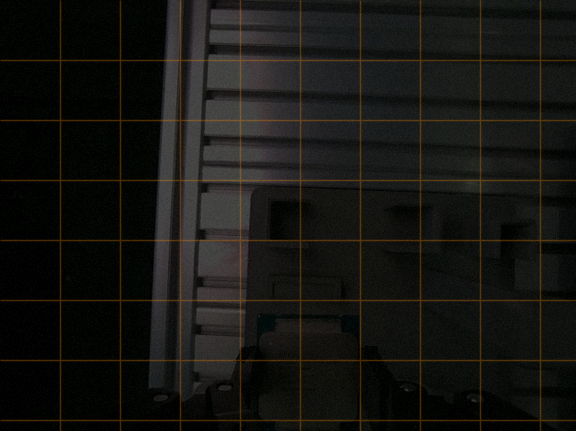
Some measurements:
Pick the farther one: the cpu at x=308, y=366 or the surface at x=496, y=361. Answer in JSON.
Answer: {"value": "surface at x=496, y=361"}
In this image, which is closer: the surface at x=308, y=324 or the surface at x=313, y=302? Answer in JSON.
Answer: {"value": "surface at x=308, y=324"}
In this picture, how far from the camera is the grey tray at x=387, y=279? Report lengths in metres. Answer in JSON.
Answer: {"value_m": 0.290}
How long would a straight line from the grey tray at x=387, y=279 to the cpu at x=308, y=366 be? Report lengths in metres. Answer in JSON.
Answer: {"value_m": 0.156}
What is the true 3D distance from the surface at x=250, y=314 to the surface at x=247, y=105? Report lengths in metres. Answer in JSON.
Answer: {"value_m": 0.175}
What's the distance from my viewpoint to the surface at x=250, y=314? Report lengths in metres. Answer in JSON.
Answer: {"value_m": 0.291}
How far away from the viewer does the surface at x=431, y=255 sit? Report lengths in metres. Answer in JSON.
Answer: {"value_m": 0.290}
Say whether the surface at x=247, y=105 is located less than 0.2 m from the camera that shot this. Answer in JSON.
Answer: {"value": false}
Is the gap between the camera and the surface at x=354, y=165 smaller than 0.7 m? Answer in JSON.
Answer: {"value": true}
